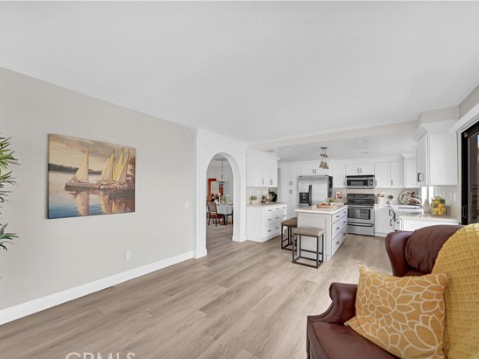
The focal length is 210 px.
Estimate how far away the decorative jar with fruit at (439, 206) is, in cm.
341.8
